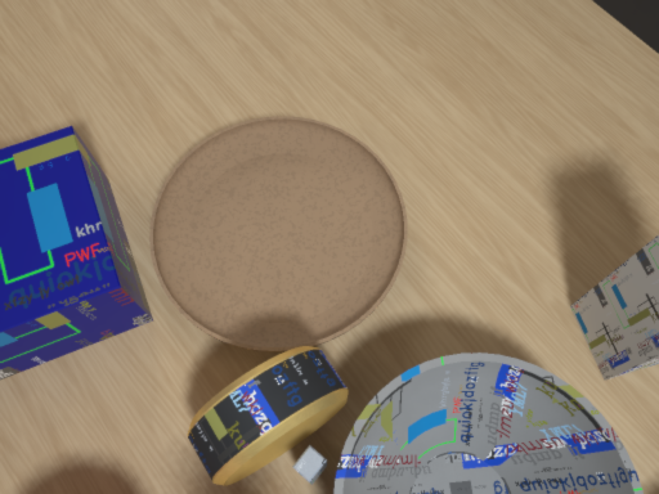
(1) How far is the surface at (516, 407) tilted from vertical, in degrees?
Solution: 31°
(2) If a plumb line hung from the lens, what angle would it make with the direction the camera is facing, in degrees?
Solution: 23°
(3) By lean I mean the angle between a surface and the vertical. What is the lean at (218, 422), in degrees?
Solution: 58°
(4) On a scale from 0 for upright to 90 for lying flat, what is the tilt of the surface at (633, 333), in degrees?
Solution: 0°
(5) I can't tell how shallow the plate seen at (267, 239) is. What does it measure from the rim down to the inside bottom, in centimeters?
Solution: 1.5 cm
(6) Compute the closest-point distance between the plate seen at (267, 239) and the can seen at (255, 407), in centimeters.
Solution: 1.1 cm
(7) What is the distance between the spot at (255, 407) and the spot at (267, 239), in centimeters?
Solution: 14.8 cm
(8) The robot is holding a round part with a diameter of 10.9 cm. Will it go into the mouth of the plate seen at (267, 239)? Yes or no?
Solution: yes
